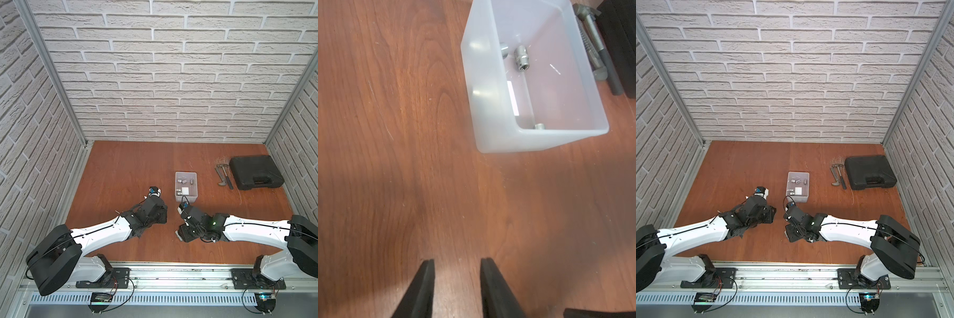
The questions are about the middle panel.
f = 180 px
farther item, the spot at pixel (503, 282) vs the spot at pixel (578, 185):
spot at pixel (578, 185)
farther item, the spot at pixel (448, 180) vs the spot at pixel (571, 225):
spot at pixel (571, 225)
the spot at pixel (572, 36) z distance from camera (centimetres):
20
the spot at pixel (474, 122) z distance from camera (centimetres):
19
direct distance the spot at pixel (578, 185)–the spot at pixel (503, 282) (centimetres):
22
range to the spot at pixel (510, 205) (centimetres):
20
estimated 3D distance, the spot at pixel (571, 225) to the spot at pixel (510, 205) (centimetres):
9
